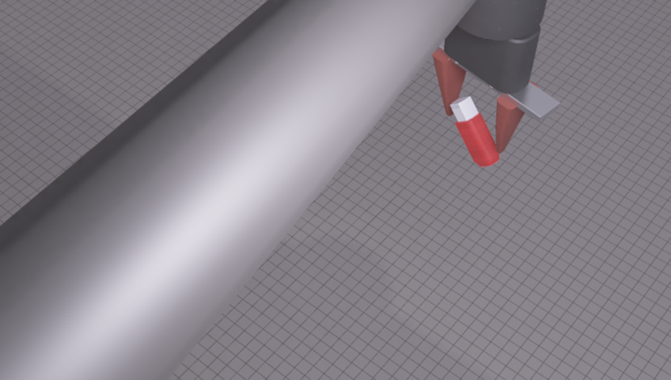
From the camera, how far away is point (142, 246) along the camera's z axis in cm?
26.0

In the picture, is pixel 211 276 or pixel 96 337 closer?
pixel 96 337

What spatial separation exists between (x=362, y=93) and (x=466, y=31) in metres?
0.313

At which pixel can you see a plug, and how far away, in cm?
(475, 132), 74.7 cm

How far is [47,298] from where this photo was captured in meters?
0.239

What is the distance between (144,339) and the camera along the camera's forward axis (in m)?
0.253

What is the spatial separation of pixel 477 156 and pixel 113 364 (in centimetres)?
54.6

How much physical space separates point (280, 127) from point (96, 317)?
3.79 inches

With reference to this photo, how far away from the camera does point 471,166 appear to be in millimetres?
1875

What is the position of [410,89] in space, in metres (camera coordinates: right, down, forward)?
(0.156, -0.209, 2.011)

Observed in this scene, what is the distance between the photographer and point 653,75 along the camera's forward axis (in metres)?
2.040

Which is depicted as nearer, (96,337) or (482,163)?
(96,337)

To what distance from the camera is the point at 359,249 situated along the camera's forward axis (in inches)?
68.77

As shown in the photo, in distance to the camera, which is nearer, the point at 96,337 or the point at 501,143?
the point at 96,337

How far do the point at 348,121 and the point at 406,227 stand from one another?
4.738ft

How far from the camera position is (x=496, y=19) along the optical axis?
62.7 cm

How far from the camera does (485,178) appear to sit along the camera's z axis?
6.090ft

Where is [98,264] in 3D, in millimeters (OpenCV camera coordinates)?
(-62, 19, 251)
